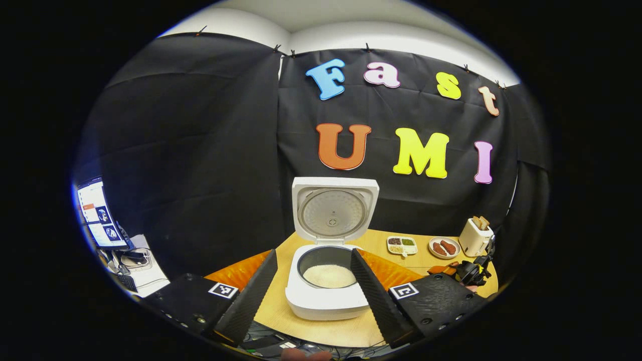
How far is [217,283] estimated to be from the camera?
6.2 centimetres

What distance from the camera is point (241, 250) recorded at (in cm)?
75.8

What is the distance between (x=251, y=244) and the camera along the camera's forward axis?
2.697 feet

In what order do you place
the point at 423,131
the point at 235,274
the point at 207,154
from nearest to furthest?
the point at 235,274 < the point at 207,154 < the point at 423,131

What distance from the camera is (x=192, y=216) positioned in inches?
20.80

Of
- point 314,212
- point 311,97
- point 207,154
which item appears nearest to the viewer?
point 314,212

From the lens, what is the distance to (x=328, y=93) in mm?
819

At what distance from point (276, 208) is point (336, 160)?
49.7cm

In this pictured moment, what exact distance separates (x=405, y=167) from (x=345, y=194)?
558mm

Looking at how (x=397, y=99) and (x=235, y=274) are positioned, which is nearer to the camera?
(x=235, y=274)

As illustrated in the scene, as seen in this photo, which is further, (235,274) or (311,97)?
(311,97)

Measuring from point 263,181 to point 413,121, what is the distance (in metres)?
0.925

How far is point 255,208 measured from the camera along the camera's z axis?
833 mm

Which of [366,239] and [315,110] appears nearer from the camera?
[366,239]

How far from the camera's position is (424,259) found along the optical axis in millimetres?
479

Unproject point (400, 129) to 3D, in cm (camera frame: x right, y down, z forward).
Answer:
(43.5, -31.6, 74.5)

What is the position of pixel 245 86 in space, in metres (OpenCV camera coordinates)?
(-0.394, -0.563, 0.636)

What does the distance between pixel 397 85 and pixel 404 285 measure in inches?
39.64

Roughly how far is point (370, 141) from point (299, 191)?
59.9 centimetres

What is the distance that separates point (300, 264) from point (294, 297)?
0.140 m

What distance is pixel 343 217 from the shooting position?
0.441 m

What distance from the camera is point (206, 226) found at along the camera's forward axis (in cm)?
58.8

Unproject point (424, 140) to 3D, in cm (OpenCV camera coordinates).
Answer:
(56.6, -25.3, 71.1)
